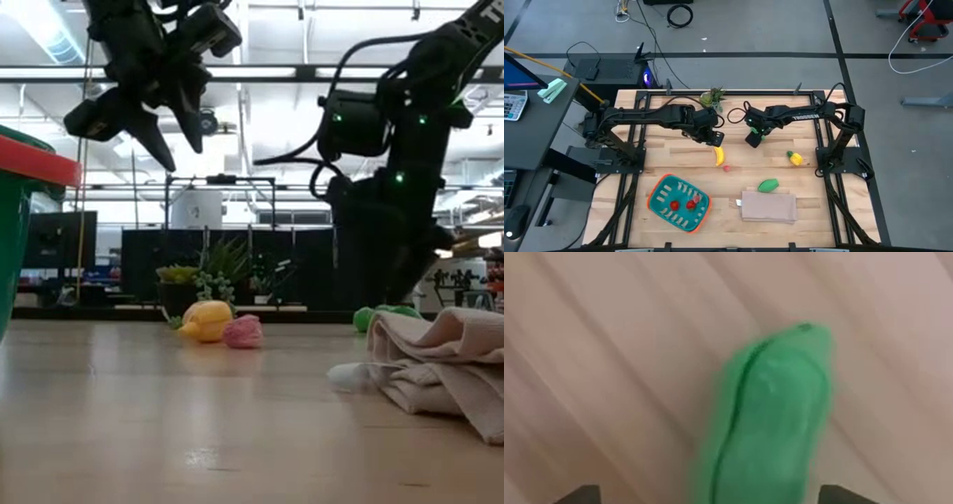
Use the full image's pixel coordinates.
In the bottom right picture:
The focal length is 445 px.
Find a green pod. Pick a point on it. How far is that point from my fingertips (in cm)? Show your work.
Where the fingertips would meet: at (717, 498), depth ≈ 10.9 cm
Green pod: at (757, 478), depth ≈ 11.3 cm
Forward = object depth - fingertip depth = 11.3 - 10.9 = 0.4 cm
Right of the fingertips ≈ 1.1 cm
Down from the fingertips ≈ -0.4 cm
Total distance = sqrt(forward^2 + right^2 + down^2) = sqrt(0.4^2 + 1.1^2 + (-0.4)^2) = 1.2 cm
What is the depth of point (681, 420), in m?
0.138
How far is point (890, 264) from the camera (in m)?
0.136
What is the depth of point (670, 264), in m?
0.135
